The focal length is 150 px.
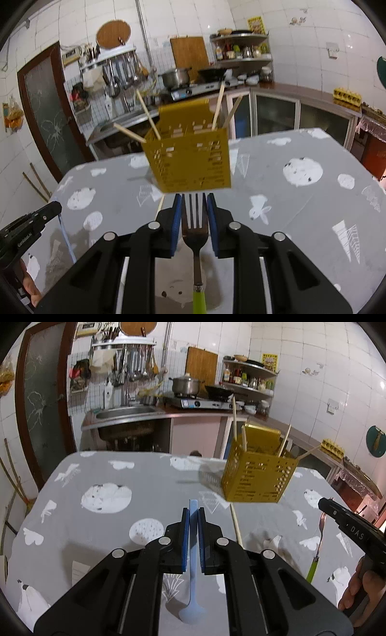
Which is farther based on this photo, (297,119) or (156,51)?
(156,51)

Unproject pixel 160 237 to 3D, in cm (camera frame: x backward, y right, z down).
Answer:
(-7.4, -1.8, 4.4)

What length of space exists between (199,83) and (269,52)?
3.366 feet

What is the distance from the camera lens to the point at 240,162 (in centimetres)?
35.1

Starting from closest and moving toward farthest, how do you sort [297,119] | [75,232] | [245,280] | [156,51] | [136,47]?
1. [245,280]
2. [75,232]
3. [297,119]
4. [136,47]
5. [156,51]

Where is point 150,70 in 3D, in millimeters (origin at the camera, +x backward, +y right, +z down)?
(-1283, -437, -896)

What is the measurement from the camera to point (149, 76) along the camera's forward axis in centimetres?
133.2

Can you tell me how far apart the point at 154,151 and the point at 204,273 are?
0.217m

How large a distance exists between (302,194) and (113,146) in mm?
1179

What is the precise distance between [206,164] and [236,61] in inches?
73.68

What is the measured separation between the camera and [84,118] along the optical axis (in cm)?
119.6

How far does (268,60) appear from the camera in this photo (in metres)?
1.367

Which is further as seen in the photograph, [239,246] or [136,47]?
[136,47]

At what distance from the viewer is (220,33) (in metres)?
1.274

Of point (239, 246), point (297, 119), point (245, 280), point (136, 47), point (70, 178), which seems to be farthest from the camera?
point (136, 47)

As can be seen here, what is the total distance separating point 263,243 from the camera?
66 mm

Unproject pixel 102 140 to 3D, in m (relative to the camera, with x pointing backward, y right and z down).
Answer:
(-1.002, -0.709, -0.138)

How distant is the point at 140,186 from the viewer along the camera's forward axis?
1.140 feet

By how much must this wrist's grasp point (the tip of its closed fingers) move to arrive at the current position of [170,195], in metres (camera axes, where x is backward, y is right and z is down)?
(-0.181, -0.049, 0.043)

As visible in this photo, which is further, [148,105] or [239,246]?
[148,105]

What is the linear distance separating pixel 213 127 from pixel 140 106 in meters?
1.328

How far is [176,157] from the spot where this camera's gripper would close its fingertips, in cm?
14.5

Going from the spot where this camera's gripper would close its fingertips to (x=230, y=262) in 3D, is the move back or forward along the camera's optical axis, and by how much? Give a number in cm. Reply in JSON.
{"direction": "forward", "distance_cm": 4.1}

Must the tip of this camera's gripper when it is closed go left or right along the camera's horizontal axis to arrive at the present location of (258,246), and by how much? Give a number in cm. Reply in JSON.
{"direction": "right", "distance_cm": 3.3}

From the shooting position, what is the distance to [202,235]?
0.106 meters

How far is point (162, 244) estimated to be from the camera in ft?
0.224

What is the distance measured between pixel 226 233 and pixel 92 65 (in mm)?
1592
